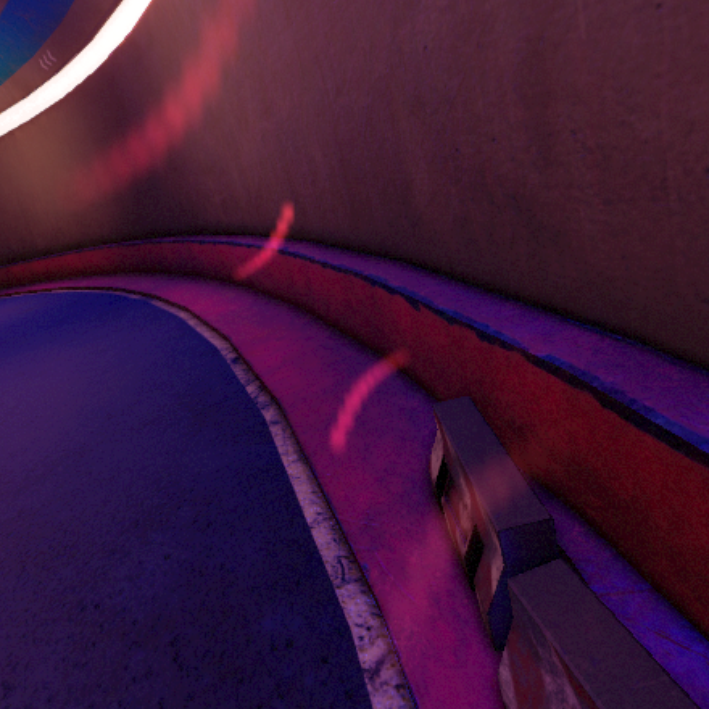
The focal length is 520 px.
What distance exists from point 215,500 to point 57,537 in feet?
6.02

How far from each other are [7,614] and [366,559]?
11.2 ft

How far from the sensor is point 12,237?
27.1 meters

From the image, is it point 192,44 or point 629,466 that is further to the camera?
point 192,44

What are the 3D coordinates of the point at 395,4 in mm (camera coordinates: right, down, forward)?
(396, -3462, 4839)

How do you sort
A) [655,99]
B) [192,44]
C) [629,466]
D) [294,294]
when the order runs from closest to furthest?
[655,99] → [629,466] → [294,294] → [192,44]

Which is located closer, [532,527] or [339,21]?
[532,527]

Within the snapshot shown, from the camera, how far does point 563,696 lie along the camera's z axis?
2.48 m

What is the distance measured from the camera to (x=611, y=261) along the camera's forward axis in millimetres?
3658

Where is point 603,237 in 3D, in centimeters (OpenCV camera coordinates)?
(168, -82, 363)

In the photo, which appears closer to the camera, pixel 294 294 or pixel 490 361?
pixel 490 361

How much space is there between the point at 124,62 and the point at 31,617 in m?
16.4

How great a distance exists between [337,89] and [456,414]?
501cm

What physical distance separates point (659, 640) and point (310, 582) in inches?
92.9

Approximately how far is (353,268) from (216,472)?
11.1 feet

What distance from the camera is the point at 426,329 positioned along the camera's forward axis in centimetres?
565

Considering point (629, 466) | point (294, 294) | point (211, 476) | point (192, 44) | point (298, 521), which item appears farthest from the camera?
point (192, 44)

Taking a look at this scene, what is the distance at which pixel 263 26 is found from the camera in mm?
8190

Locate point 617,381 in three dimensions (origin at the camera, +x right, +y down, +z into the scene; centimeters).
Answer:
(160, 14, 336)

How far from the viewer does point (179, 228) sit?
57.9ft

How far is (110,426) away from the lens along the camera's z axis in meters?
7.92

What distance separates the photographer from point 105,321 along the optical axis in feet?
48.1

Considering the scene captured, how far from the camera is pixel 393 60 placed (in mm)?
5275
